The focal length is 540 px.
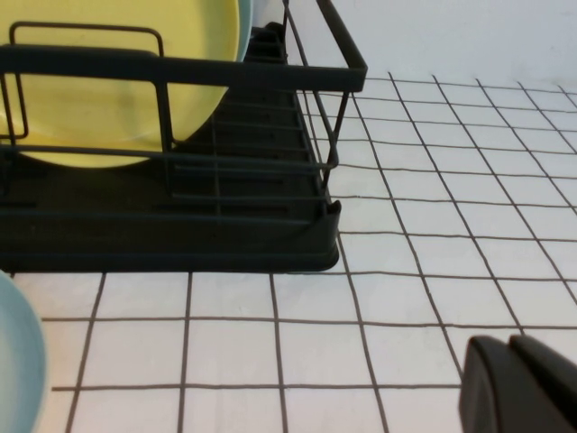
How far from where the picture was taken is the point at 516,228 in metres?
0.40

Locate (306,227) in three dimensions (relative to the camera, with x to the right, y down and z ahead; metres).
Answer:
(0.015, 0.003, 0.333)

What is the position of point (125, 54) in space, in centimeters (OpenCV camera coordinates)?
(-6.8, -7.3, 23.8)

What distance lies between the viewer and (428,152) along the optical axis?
0.46m

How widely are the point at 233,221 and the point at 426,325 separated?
0.13 m

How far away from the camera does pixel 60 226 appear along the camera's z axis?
1.034ft

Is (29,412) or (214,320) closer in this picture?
(29,412)

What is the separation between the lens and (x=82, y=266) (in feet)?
1.00

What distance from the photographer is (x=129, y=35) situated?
1.162 ft

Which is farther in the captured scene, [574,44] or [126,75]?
[574,44]

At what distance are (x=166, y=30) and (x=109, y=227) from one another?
0.446 feet

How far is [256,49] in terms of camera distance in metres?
0.48

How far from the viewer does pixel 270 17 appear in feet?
1.70

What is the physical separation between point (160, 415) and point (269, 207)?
147 millimetres

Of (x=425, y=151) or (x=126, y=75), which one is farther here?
(x=425, y=151)

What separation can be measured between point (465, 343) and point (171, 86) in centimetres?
24.3

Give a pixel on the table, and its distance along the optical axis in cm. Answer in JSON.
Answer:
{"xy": [433, 270], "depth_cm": 34.8}

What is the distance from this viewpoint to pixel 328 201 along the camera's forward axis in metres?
0.35

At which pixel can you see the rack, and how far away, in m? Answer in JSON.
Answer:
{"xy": [180, 225], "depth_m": 0.325}
